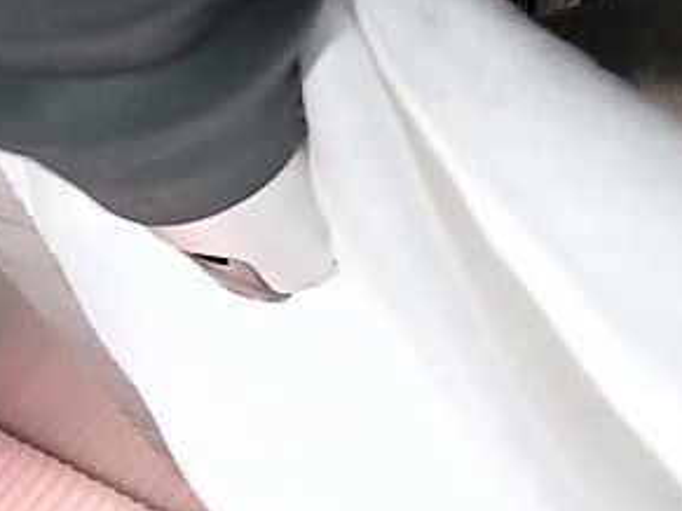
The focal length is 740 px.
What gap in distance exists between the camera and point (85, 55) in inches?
3.46

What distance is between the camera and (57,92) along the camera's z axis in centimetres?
9.4

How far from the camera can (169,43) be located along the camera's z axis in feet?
0.291

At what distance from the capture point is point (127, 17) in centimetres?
8.3
